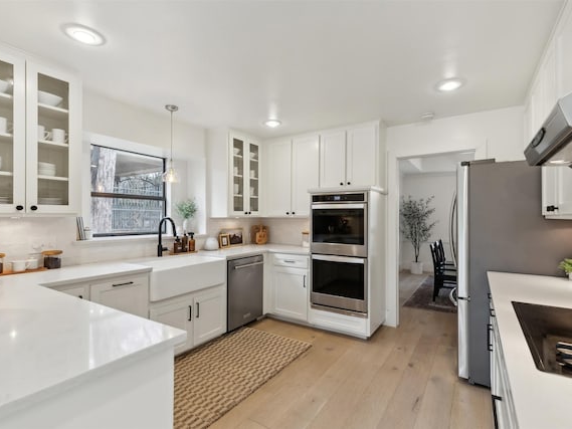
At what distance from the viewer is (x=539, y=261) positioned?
206cm

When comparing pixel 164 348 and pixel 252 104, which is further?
pixel 252 104

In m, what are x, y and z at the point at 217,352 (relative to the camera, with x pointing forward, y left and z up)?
(2.83, 0.65, -1.33)

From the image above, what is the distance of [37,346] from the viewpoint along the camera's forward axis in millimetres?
962

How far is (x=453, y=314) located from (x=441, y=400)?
84.0 inches

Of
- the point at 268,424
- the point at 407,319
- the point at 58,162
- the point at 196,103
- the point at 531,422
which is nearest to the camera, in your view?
the point at 531,422

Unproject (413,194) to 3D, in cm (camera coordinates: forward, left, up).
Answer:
(702, -317, 50)

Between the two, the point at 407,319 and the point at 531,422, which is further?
the point at 407,319

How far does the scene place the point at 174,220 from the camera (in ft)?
12.5

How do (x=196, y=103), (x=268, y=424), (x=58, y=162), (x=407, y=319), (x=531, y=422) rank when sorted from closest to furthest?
(x=531, y=422) < (x=268, y=424) < (x=58, y=162) < (x=196, y=103) < (x=407, y=319)

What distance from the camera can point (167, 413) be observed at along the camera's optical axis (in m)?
1.03

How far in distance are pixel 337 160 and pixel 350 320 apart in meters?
1.91

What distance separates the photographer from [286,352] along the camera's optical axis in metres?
2.83

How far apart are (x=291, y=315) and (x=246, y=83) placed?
2642 mm

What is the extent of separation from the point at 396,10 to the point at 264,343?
2.98 metres

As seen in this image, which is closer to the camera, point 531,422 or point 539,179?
point 531,422

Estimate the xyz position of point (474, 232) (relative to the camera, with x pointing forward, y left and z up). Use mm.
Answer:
(2244, -1513, -144)

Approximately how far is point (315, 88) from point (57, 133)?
2095 millimetres

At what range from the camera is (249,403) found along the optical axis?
210cm

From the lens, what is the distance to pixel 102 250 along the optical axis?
2.88m

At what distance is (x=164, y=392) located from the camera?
3.37 ft

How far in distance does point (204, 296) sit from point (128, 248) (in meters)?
0.97

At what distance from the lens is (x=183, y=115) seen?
3.33 m
